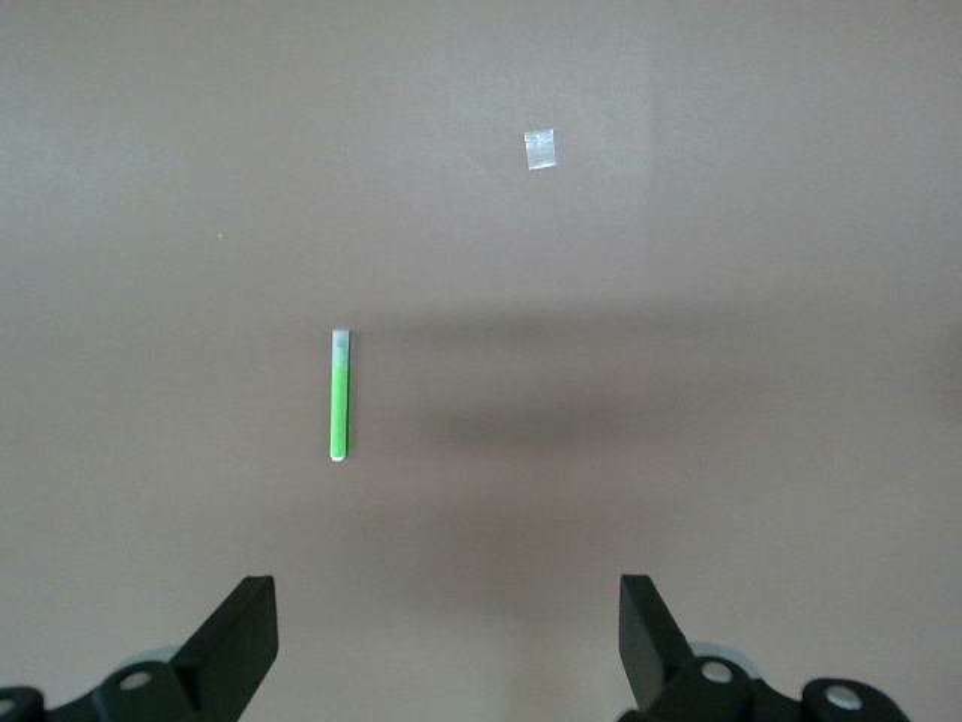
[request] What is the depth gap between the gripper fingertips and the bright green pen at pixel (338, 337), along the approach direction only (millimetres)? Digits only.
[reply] 394
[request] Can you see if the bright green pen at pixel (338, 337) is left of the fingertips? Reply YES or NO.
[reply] YES
